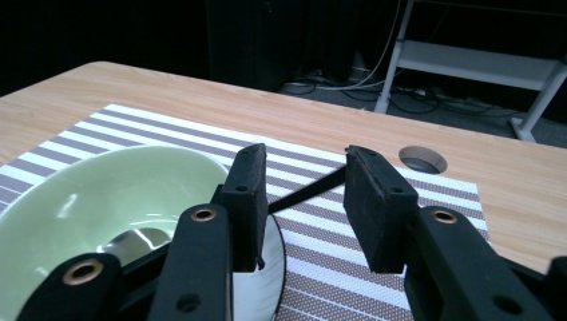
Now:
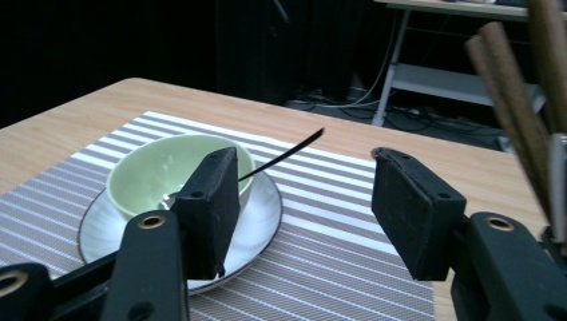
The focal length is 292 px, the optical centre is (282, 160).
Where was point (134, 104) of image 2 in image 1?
[94, 96]
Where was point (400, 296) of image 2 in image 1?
out of view
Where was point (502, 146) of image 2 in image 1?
[515, 128]
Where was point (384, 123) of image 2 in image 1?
[389, 106]
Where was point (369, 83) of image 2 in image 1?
[373, 62]
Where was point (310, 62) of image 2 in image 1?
[309, 41]
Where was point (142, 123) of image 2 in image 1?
[100, 121]
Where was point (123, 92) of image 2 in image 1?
[83, 80]
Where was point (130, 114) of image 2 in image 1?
[87, 108]
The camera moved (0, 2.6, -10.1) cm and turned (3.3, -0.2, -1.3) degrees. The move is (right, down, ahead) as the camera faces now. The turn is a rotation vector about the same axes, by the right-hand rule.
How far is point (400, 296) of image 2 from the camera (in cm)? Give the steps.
Same point in image 1: out of view, so can't triangulate
Depth: about 24.2 cm
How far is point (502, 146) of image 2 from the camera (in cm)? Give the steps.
Same point in image 1: (515, 128)
Lens distortion: small
Corrected for the turn = (515, 128) rotated by (-3.3, 0.2, 1.3) degrees = (516, 150)
Disparity in x = 516 - 502 = 14 px
Pixels from centre = 516 - 282 = 234 px
Depth = (focal length * move right - pixels from centre * move ahead) / disparity = (292 * 0 - 234 * (-10.1)) / 14 = (0 - (-2363.4)) / 14 = 2363.4 / 14 = 168.8 cm
